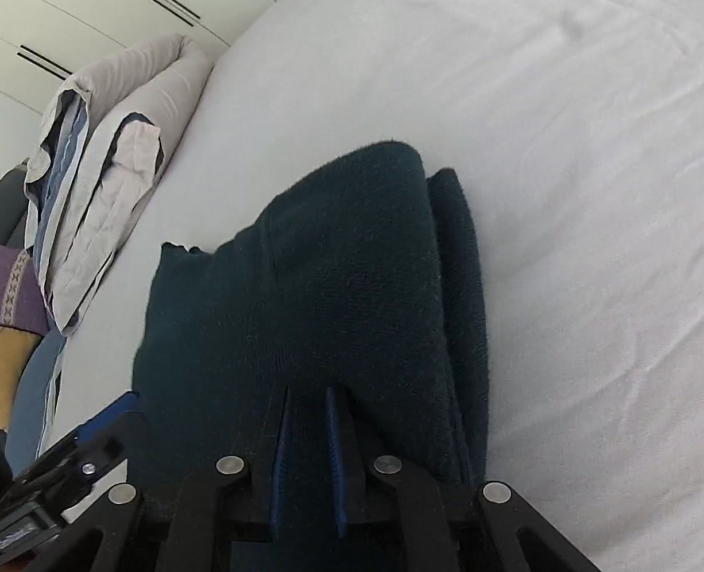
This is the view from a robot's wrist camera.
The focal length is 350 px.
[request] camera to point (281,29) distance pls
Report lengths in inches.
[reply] 22.6 in.
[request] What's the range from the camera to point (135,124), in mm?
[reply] 509 mm.
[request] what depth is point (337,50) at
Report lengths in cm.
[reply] 32.6 cm.
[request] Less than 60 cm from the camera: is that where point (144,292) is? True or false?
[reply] True.
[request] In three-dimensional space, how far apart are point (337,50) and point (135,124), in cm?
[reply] 42.0 cm.
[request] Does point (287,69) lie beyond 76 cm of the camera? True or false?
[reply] False.
